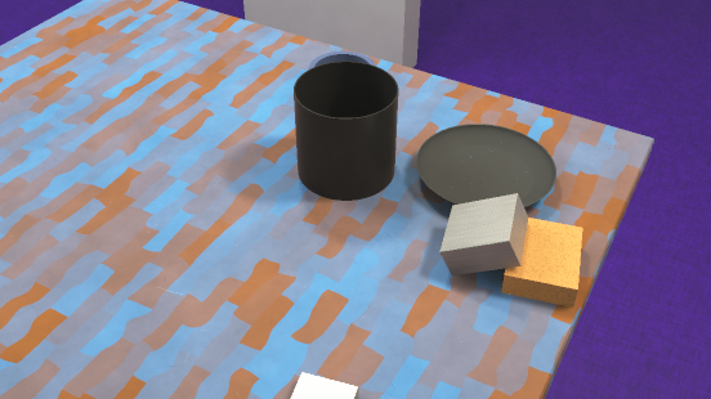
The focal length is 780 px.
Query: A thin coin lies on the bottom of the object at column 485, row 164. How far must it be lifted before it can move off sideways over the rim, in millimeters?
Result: about 15 mm
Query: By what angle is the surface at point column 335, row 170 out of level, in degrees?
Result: about 90°
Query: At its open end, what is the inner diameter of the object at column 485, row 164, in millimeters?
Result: about 154 mm
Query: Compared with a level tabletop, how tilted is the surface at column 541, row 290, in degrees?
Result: about 89°
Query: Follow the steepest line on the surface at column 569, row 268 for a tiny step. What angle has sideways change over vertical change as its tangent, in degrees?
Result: about 90°
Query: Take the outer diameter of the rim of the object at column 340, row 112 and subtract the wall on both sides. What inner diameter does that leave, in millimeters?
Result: about 110 mm
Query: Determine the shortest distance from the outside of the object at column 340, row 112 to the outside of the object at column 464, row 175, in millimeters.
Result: about 24 mm
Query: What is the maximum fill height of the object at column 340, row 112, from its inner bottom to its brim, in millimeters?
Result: about 109 mm
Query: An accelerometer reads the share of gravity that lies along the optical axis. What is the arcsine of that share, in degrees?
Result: about 41°
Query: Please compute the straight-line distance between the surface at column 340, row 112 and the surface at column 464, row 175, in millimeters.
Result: about 163 mm
